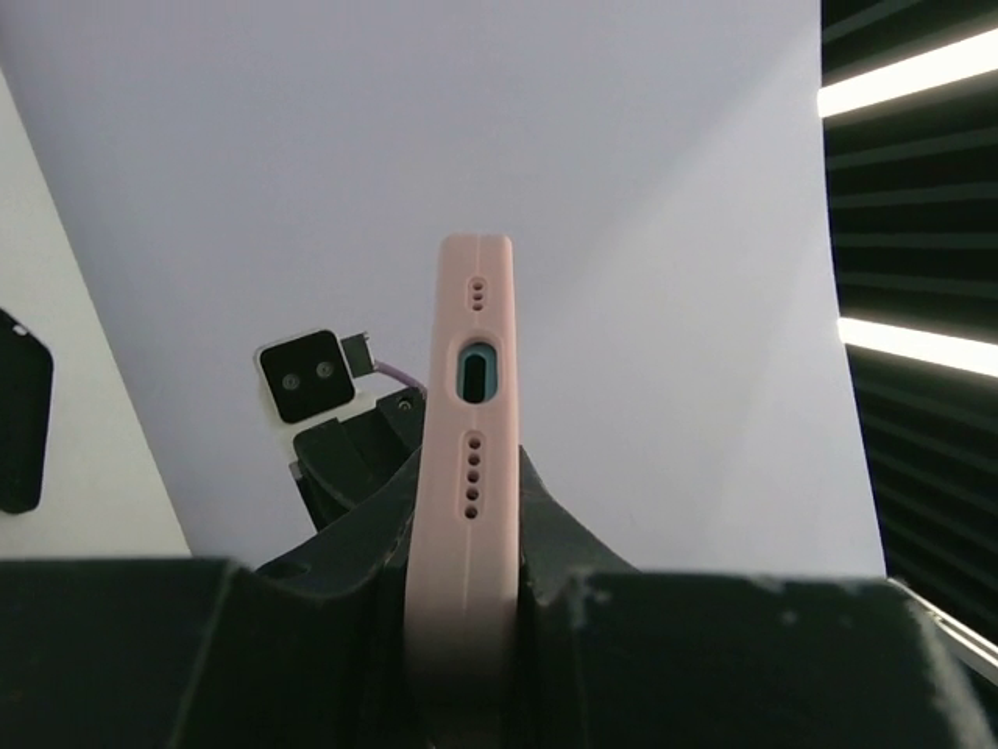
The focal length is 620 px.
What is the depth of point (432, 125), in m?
0.708
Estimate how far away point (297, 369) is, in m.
0.309
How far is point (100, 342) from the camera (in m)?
0.626
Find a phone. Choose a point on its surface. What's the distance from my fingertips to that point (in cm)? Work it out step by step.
Where the fingertips would meet: pixel (475, 452), depth ≈ 14.9 cm
Phone: pixel (462, 578), depth ≈ 7.7 cm
Forward = object depth - fingertip depth = 7.7 - 14.9 = -7.2 cm
Right of the fingertips ≈ 0.1 cm
Down from the fingertips ≈ 0.7 cm
Distance = √(forward² + right² + down²) = √((-7.2)² + 0.1² + 0.7²) = 7.2 cm
